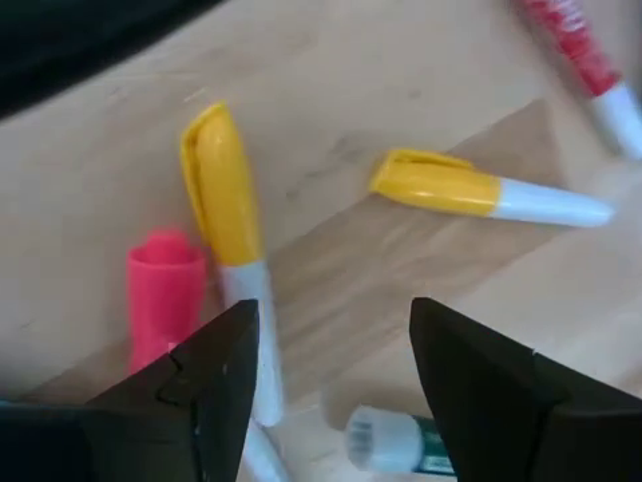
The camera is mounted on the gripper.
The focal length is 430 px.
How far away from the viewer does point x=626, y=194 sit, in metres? 0.157 m
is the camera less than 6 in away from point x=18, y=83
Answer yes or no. Yes
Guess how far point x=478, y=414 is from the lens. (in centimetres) 7.7 cm
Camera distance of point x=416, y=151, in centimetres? 12.4 cm
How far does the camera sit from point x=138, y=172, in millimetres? 103 mm
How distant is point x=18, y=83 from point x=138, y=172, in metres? 0.031 m
